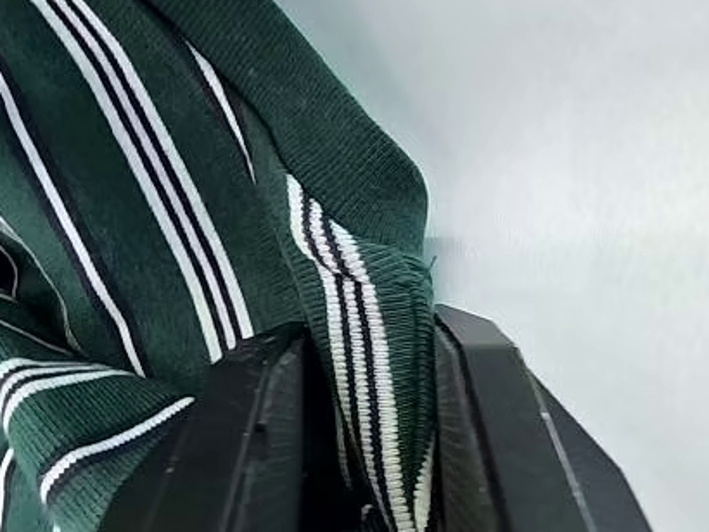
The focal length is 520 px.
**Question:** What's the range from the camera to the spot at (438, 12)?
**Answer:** about 4.9 inches

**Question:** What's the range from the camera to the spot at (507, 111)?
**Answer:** about 4.6 inches

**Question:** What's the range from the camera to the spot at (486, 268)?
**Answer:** about 4.4 inches

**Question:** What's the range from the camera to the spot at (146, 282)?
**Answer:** about 4.4 inches

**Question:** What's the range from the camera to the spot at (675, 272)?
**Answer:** about 4.1 inches

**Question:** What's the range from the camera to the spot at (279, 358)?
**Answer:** about 3.0 inches

